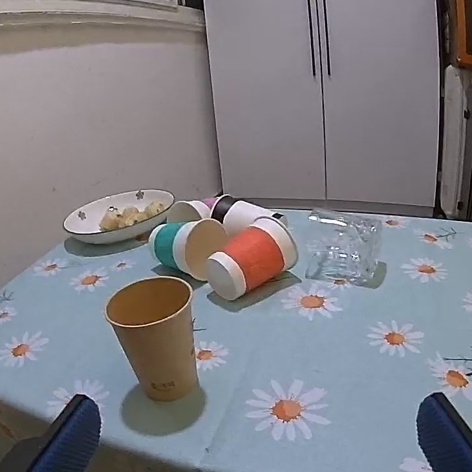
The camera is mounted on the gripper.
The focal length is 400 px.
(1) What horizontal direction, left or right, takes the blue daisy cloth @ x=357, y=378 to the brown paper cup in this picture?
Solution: left
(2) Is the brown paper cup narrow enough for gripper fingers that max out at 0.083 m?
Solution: Yes
